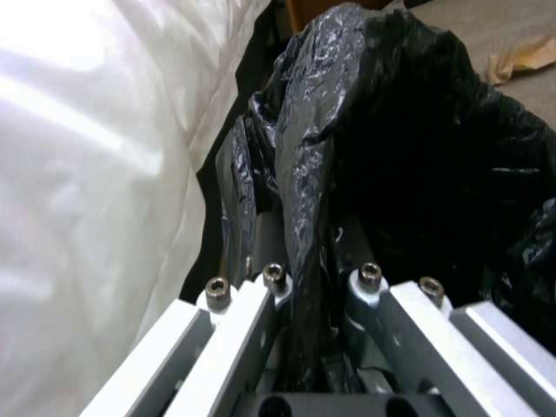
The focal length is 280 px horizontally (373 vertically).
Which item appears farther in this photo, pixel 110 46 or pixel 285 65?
pixel 110 46

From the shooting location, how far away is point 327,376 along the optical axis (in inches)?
3.48

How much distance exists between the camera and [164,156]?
0.259 meters

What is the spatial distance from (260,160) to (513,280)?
0.196 metres

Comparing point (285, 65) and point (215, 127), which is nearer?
point (285, 65)

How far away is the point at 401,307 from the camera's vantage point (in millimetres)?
75

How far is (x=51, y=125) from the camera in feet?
0.586

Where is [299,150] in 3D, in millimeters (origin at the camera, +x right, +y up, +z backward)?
(8, 14, -96)

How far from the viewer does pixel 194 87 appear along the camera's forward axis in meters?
0.360

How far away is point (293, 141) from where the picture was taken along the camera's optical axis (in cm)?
10.2

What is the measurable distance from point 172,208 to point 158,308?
0.069 meters

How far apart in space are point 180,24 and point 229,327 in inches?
13.80

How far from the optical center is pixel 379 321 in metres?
0.084

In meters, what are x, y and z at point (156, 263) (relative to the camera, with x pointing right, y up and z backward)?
(-0.103, -0.037, -0.244)

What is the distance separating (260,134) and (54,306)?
0.467ft

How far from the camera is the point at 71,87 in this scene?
19.4 cm

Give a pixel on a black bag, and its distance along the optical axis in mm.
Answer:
[405,144], 156 mm

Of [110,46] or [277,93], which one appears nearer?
[277,93]
